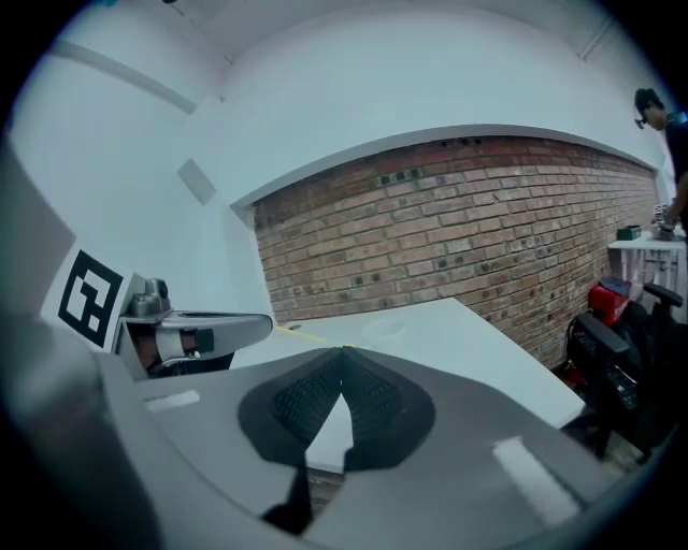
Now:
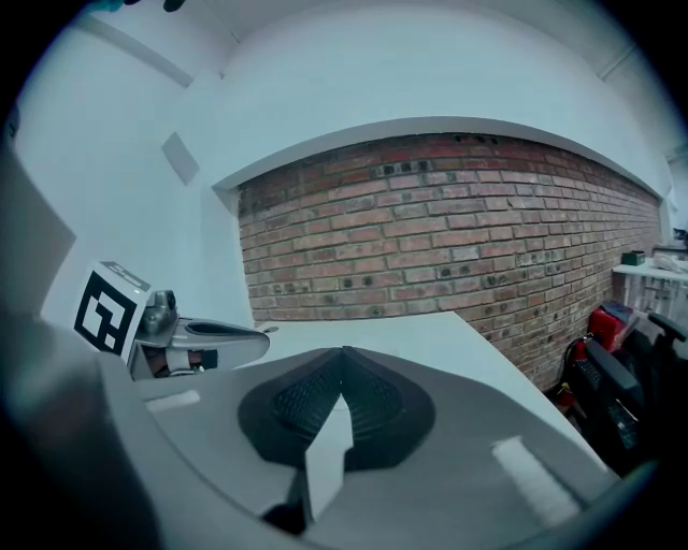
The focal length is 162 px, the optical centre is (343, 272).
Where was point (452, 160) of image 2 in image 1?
[440, 165]
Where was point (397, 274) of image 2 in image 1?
[400, 269]
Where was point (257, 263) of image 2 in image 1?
[276, 270]
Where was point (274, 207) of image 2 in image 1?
[288, 220]
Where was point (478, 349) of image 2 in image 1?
[472, 323]
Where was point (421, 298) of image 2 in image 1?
[423, 288]
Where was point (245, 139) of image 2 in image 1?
[257, 161]
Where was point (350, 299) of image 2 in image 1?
[362, 294]
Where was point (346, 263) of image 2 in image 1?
[356, 264]
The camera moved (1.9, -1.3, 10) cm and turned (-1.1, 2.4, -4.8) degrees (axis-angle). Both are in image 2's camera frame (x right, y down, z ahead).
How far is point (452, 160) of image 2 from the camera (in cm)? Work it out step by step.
In image 1: (440, 165)
Lens distortion: too large to triangulate
Depth by eye ≈ 48.6 cm
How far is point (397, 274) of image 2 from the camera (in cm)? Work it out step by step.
In image 1: (400, 269)
Lens distortion: small
Corrected for the turn = (400, 269) rotated by (1.1, -2.4, 4.8) degrees = (393, 270)
Shift in x = 393 - 397 = -4 px, too small to triangulate
Depth by eye ≈ 57.7 cm
